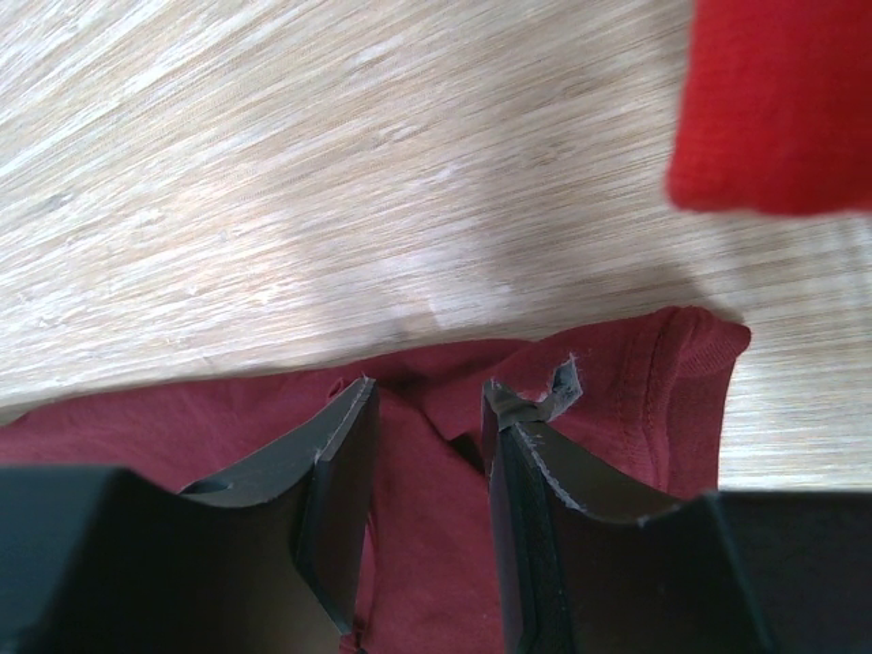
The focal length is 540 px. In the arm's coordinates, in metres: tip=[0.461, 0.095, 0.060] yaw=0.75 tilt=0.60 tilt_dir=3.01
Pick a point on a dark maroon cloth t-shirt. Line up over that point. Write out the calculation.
Dark maroon cloth t-shirt: at (656, 371)
Where the gripper would land: (471, 340)
Error right in the image ≈ 0.057 m
Error up in the image ≈ 0.015 m (measured parallel to the ground, though from here the point appears below the landing spot)
Image right, in the arm's axes = (cos(yaw), sin(yaw)) = (cos(0.75), sin(0.75)) = (0.732, 0.682)
Image up, in the arm's axes = (-sin(yaw), cos(yaw)) = (-0.682, 0.732)
Move = error right · image right + error up · image up = 0.057 · (0.732, 0.682) + 0.015 · (-0.682, 0.732) = (0.031, 0.050) m
New position = tip + move = (0.461, 0.095) + (0.031, 0.050) = (0.492, 0.145) m
Length of the move = √(0.031² + 0.050²) = 0.059 m
Lined up already (within 0.02 m)? 0.059 ≥ 0.02, so no
